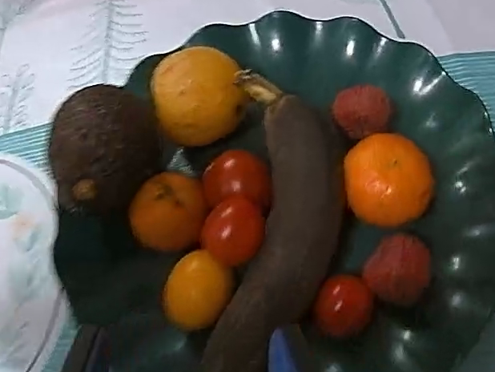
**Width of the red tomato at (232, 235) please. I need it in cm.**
It measures about 2.7 cm.

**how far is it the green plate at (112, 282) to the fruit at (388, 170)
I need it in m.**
Somewhere around 0.144 m.

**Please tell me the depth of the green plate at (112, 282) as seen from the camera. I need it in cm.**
Approximately 24.5 cm.

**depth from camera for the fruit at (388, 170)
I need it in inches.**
The fruit at (388, 170) sits about 8.2 in away.

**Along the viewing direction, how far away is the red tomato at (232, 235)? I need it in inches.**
I'd say 8.4 in.

